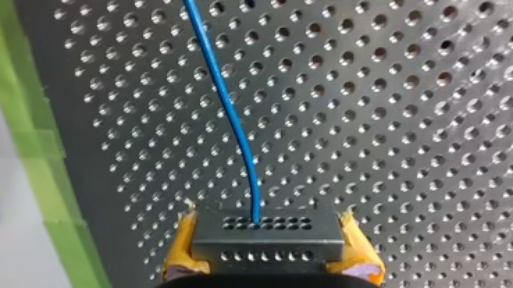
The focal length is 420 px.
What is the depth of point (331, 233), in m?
0.116
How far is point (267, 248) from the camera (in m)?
0.113
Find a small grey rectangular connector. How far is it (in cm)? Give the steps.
Location: (289, 244)
Endpoints: (193, 239), (342, 240)
Span in the image = √((342 - 193)² + (240 - 239)²) = 149 px
Physical span ≈ 4.0 cm
Distance = focal length × physical span / span in the image = 420 × 4.0 / 149 = 11.3 cm
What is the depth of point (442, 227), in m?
0.328
